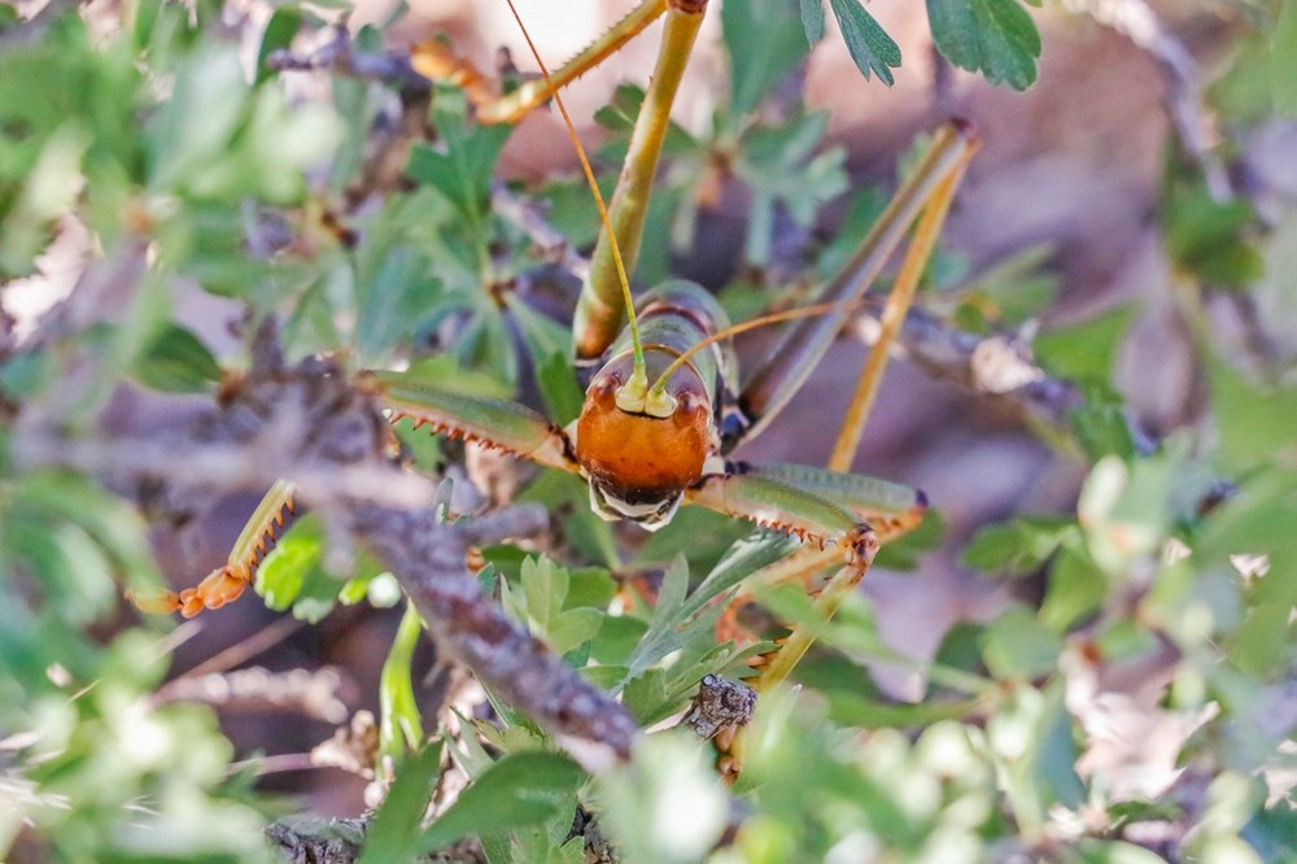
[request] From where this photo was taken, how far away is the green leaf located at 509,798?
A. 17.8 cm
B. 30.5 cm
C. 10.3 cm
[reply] C
